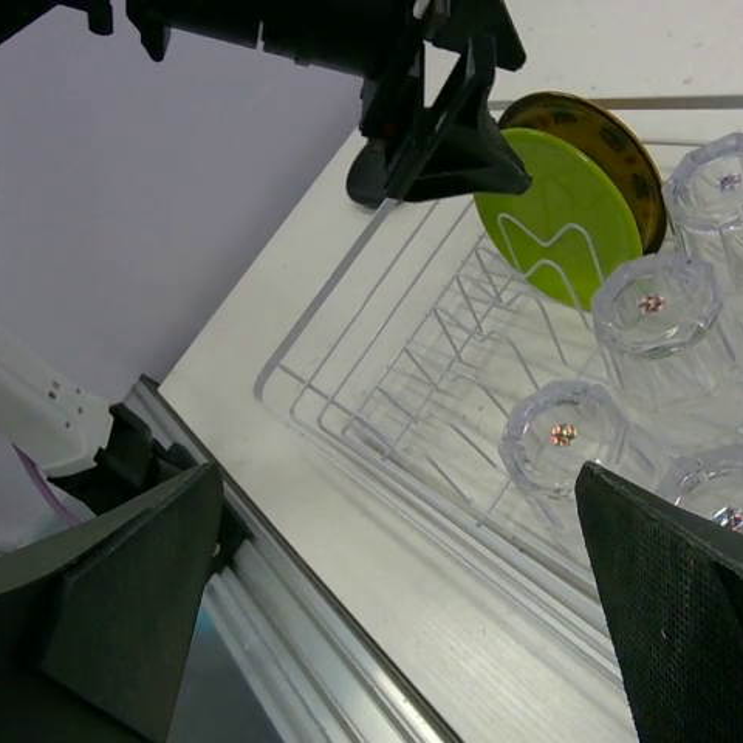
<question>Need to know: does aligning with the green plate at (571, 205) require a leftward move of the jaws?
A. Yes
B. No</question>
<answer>B. No</answer>
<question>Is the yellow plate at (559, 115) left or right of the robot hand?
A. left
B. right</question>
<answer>B. right</answer>
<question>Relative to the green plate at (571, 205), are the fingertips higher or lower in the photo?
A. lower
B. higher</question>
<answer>A. lower</answer>
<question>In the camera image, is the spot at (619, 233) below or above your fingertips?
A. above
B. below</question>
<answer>A. above</answer>
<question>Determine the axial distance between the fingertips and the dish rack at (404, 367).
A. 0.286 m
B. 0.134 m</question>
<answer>A. 0.286 m</answer>
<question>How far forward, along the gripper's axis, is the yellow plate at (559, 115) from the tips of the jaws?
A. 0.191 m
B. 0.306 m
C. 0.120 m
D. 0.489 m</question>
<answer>B. 0.306 m</answer>
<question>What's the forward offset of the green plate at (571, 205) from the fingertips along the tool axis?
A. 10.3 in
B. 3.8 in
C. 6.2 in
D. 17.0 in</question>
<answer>A. 10.3 in</answer>
